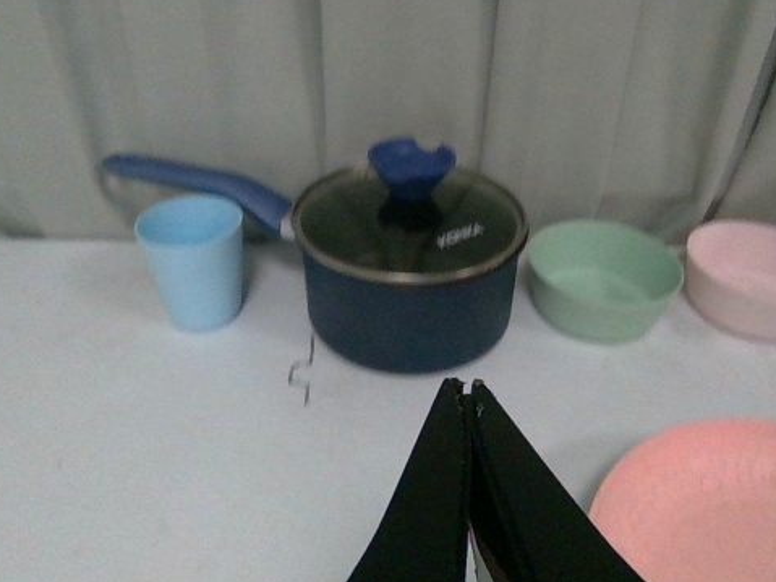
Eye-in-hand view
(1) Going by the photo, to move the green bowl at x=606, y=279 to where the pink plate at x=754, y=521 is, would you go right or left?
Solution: right
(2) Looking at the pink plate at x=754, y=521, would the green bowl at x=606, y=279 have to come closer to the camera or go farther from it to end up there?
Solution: closer
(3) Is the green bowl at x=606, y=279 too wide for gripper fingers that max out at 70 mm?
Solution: Yes.
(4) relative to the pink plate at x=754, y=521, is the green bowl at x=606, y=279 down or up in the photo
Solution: up
